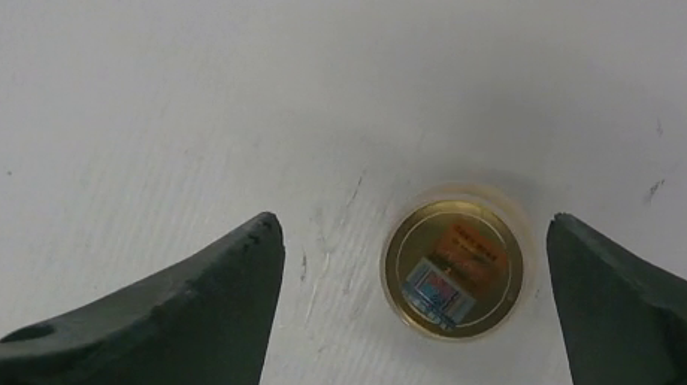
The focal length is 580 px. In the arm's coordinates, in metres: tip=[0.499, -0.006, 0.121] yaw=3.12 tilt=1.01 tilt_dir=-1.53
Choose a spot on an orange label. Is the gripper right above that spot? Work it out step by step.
Orange label: at (474, 263)
Spot straight below the gripper: (418, 225)
Offset right in the image ≈ 0.015 m
Offset up in the image ≈ -0.010 m
Image right, in the arm's axes = (cos(yaw), sin(yaw)) = (cos(3.12), sin(3.12)) = (-1.000, 0.022)
Image up, in the arm's axes = (-sin(yaw), cos(yaw)) = (-0.022, -1.000)
Move = offset right × image right + offset up × image up = 0.015 × (-1.000, 0.022) + (-0.010) × (-0.022, -1.000) = (-0.015, 0.010) m
New position = tip + move = (0.499, -0.006) + (-0.015, 0.010) = (0.484, 0.004) m
Length of the move = √((-0.015)² + 0.010²) = 0.018 m
Lined up (within 0.02 m)? 0.018 < 0.02, so yes
